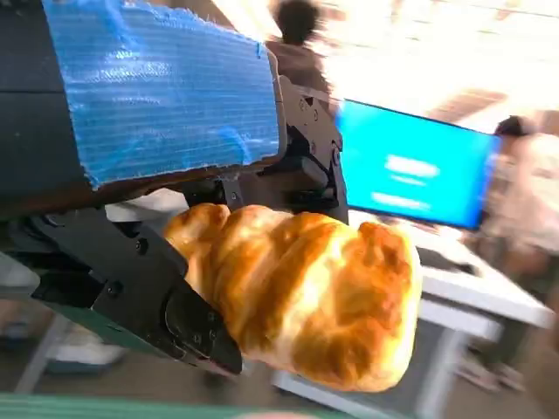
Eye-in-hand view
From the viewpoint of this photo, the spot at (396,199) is 114.3 centimetres away.
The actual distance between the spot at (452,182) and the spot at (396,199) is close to 21.5 centimetres.
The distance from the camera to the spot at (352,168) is 110.1 centimetres.
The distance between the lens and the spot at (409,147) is 112.9 centimetres.
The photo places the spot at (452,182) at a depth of 117.3 centimetres.
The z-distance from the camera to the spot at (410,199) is 115.2 centimetres.
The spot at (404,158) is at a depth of 113.1 centimetres.
